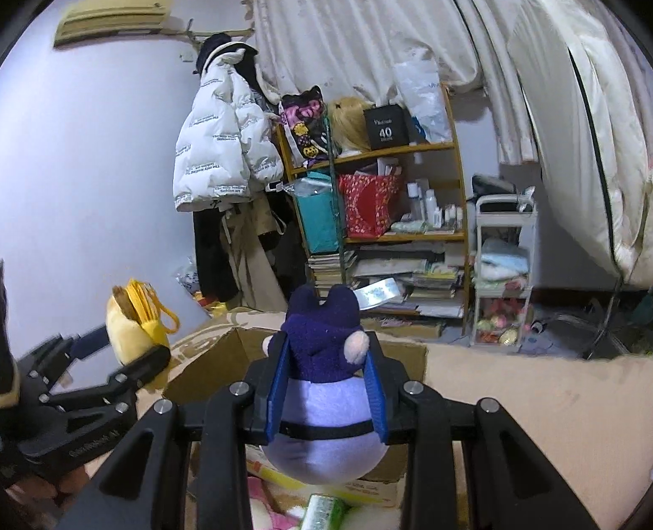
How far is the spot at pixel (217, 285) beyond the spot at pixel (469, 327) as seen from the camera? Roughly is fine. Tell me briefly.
It's 213mm farther away.
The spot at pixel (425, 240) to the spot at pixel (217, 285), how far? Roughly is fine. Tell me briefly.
It comes to 934mm.
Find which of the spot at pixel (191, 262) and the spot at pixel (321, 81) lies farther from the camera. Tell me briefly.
The spot at pixel (191, 262), by depth.
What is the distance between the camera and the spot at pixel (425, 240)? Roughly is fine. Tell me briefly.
The depth is 968mm.
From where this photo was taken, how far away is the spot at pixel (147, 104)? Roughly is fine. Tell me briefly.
924mm or so.
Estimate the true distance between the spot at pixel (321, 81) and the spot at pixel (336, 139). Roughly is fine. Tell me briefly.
Estimated: 354mm.
